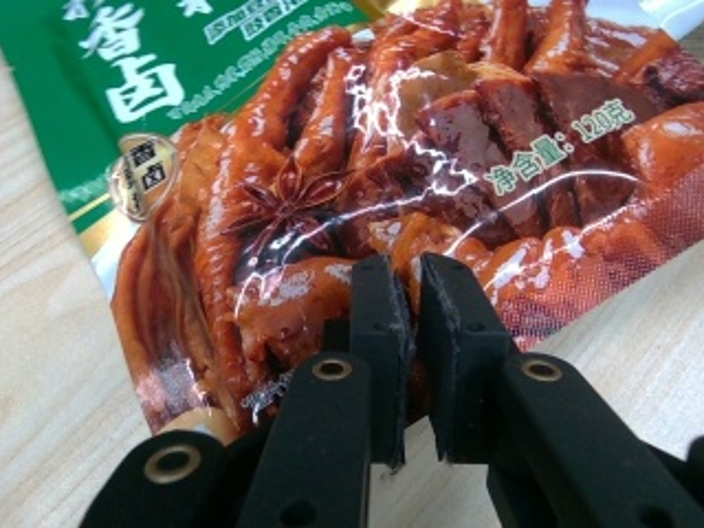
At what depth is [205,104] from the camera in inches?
5.39

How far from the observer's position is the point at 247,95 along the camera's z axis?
5.28 inches

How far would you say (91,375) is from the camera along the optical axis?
12.3 cm

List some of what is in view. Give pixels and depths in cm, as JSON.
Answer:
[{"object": "green-and-red glossy plastic seasoning packet", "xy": [394, 155], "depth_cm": 11.7}]

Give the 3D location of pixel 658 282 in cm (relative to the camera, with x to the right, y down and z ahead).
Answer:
(8.2, 0.5, 12.5)

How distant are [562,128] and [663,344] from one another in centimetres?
6.1

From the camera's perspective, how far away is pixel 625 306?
0.403 ft

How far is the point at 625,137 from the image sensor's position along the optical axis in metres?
0.108

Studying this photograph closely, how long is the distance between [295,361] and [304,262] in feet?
0.083

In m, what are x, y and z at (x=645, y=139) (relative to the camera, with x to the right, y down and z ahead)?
(0.067, -0.029, 0.107)

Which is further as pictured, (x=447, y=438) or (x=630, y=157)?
(x=630, y=157)

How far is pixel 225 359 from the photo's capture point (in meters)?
0.114

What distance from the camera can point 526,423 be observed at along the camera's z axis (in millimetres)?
58

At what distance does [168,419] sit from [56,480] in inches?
1.15

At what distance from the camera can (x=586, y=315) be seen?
0.402ft

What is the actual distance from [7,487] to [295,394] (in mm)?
95

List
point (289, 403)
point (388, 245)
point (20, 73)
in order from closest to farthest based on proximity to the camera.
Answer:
1. point (289, 403)
2. point (388, 245)
3. point (20, 73)

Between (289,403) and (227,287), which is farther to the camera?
(227,287)
